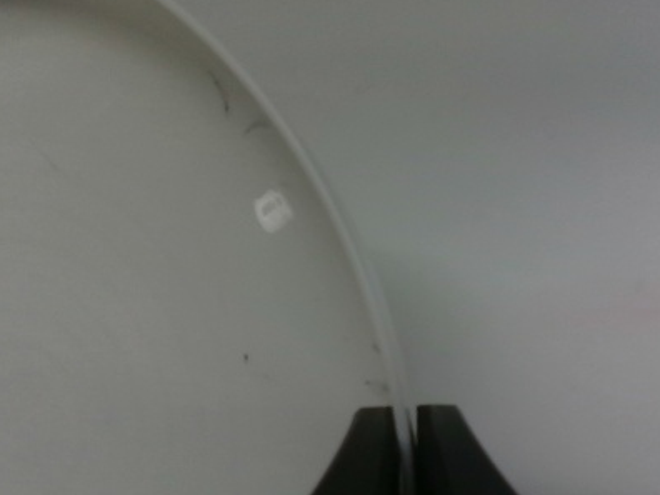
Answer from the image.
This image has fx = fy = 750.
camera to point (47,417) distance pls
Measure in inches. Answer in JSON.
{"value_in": 5.6}
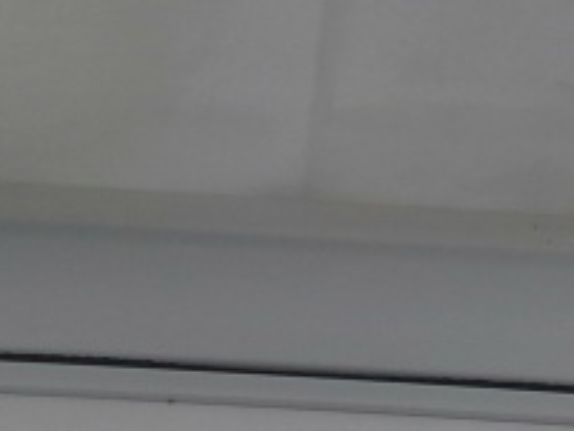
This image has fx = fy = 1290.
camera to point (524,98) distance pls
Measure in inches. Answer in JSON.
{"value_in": 21.8}
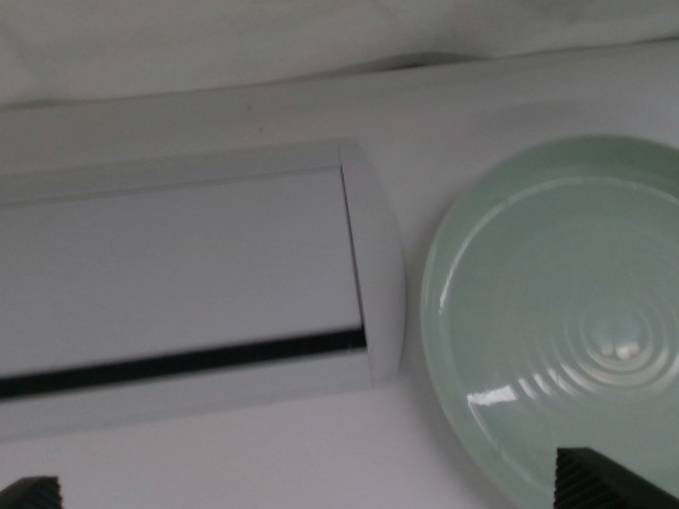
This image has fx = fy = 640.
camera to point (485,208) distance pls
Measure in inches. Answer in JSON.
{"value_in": 13.0}
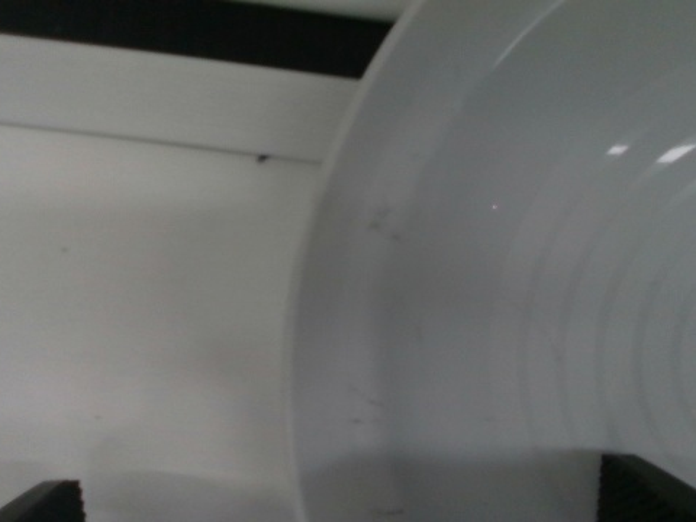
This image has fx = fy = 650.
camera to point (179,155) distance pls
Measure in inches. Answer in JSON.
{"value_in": 5.7}
